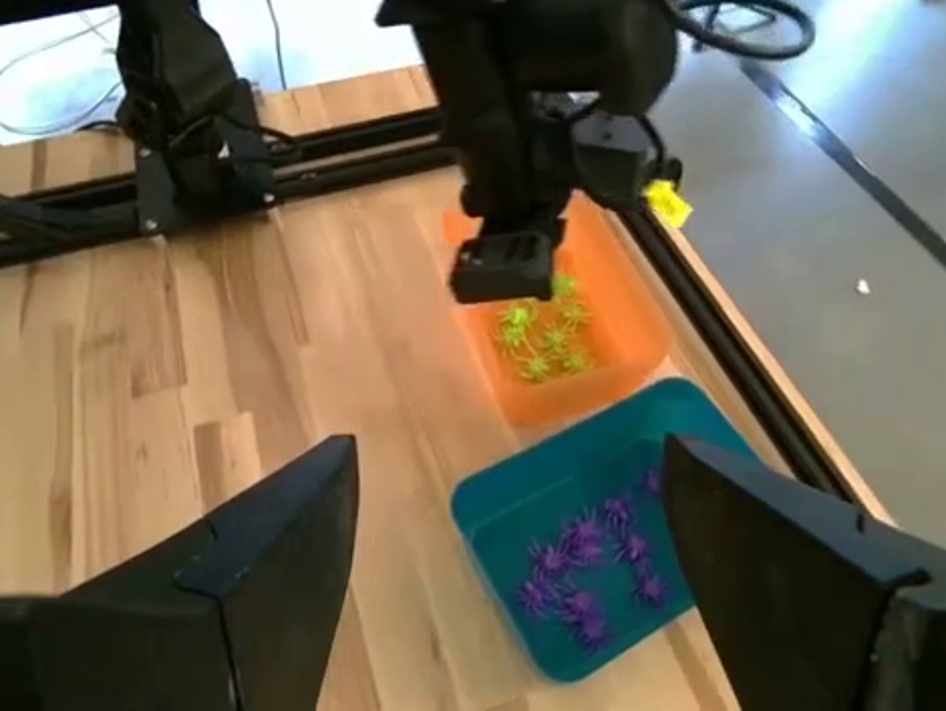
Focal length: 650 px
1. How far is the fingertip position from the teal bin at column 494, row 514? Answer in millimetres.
Around 347 millimetres to the teal bin at column 494, row 514.
